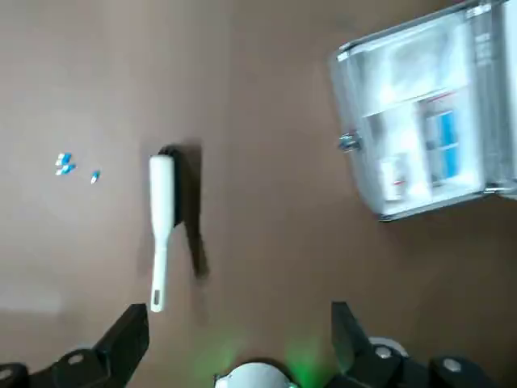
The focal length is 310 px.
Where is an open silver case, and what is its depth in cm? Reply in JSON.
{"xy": [420, 154], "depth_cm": 44.3}
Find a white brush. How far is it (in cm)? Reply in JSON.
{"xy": [160, 226], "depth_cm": 54.6}
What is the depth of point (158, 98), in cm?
52.3
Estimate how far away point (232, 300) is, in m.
0.64
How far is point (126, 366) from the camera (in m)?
0.12
